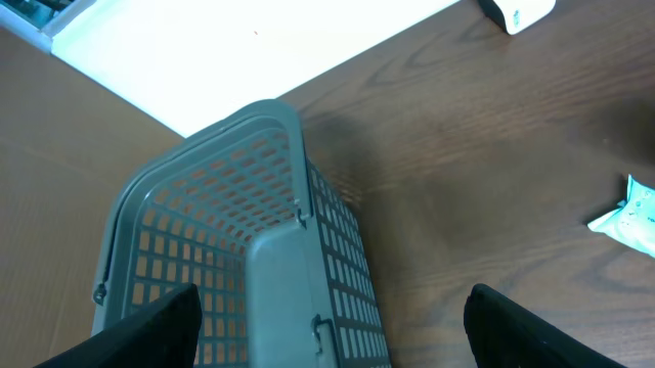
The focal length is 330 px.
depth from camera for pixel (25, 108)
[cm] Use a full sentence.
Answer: The camera is separated from pixel (25, 108) by 57.1 centimetres.
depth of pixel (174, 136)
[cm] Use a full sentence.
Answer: The depth of pixel (174, 136) is 83.4 centimetres.
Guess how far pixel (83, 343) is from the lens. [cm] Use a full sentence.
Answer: Measured from the camera, pixel (83, 343) is 6.3 centimetres away.
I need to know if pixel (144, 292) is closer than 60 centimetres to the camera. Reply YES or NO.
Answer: YES
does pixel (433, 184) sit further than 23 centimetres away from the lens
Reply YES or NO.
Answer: YES
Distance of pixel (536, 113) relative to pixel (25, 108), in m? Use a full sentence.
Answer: The distance from pixel (25, 108) to pixel (536, 113) is 0.855 metres.
